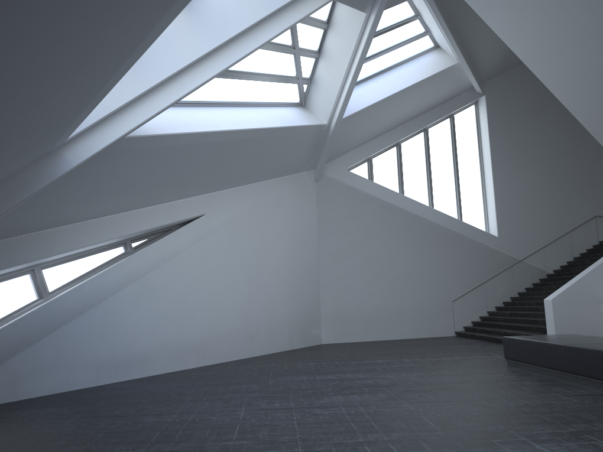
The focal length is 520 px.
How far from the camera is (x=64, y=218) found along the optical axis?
962 cm

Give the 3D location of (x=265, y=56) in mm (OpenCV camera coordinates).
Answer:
(-913, -4334, 13396)

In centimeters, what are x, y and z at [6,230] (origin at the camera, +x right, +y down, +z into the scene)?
(-487, 8, 866)

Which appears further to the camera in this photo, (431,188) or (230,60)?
(431,188)

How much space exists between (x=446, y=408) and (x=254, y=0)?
26.0 ft

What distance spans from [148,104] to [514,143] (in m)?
17.0

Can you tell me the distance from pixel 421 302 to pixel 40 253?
44.4 ft

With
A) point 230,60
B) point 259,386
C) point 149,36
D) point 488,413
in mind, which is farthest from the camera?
point 230,60

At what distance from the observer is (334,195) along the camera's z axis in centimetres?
1856

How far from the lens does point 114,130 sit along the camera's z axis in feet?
28.6

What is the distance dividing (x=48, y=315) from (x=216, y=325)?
4515 mm

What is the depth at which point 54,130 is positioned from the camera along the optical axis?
6353mm

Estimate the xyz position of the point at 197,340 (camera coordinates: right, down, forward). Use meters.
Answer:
(-2.41, 2.63, 12.09)

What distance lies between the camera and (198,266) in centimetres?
1239

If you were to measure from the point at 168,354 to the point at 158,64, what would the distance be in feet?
19.6

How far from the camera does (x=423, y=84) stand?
61.1ft

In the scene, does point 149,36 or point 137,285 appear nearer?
point 149,36

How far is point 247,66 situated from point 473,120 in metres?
12.2

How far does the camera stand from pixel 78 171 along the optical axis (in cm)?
907

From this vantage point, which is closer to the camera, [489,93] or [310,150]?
[310,150]

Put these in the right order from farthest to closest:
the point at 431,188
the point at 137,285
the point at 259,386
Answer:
the point at 431,188 → the point at 137,285 → the point at 259,386

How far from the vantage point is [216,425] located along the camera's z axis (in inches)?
239

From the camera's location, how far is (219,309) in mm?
12913
